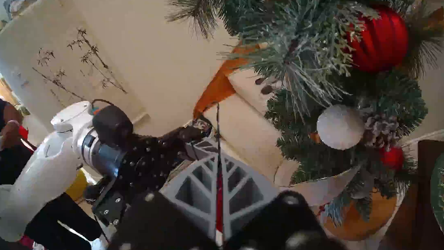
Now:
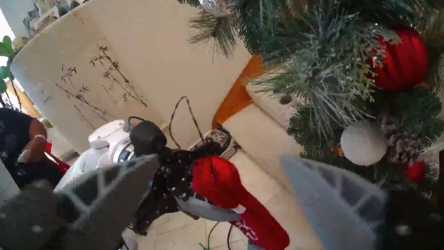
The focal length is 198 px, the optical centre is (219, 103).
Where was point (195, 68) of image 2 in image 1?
[177, 55]
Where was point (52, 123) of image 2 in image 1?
[29, 110]
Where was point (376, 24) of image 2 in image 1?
[356, 2]
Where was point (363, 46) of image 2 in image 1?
[341, 21]
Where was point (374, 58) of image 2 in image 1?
[352, 32]
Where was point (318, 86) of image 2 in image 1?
[294, 62]
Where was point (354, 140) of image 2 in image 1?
[331, 123]
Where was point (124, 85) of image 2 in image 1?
[103, 70]
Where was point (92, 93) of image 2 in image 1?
[69, 78]
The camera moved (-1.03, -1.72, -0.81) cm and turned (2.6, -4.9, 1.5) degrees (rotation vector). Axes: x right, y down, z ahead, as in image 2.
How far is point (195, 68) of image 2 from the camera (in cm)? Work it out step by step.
Same point in image 1: (177, 55)
Lens distortion: small
Without the rotation = (177, 55) rotated by (-2.6, 4.9, -1.5) degrees = (194, 66)
Disparity in y = 66 - 68 = -2 px, too small to triangulate
Depth by eye: about 162.4 cm
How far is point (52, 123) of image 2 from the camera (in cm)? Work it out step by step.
Same point in image 1: (29, 110)
Lens distortion: too large to triangulate
Depth by eye: about 134.1 cm
